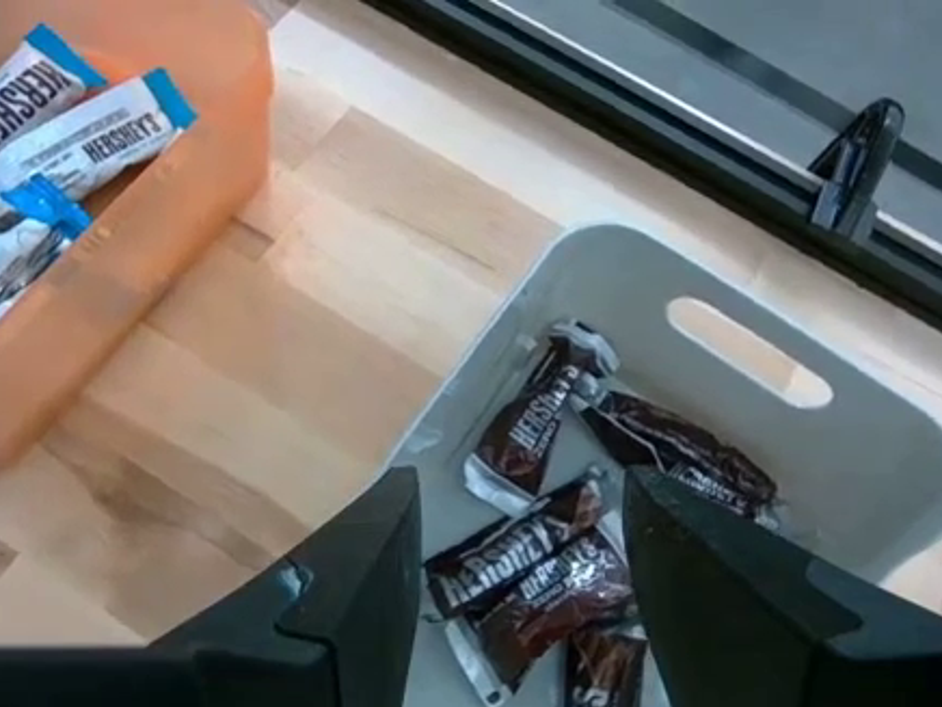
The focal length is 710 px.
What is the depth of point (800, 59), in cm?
151.9
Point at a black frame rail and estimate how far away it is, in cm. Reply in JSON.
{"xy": [893, 262], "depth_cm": 29.0}
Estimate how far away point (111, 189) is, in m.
0.279
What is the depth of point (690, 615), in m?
0.085
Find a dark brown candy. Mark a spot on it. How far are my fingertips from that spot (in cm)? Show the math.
Where the fingertips would meet: pixel (542, 504), depth ≈ 10.9 cm
Dark brown candy: pixel (603, 667), depth ≈ 22.8 cm
Ahead = object depth - fingertip depth = 22.8 - 10.9 = 11.9 cm
Right of the fingertips ≈ 3.2 cm
Down from the fingertips ≈ 7.3 cm
Total distance = √(ahead² + right² + down²) = √(11.9² + 3.2² + 7.3²) = 14.3 cm
